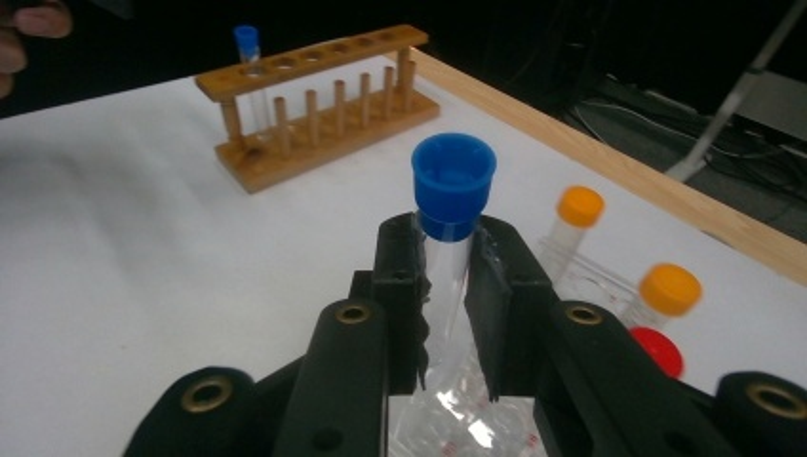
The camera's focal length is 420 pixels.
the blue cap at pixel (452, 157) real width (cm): 1.2
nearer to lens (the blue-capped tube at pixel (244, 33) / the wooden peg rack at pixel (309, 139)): blue-capped tube
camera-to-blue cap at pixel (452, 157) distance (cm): 7.0
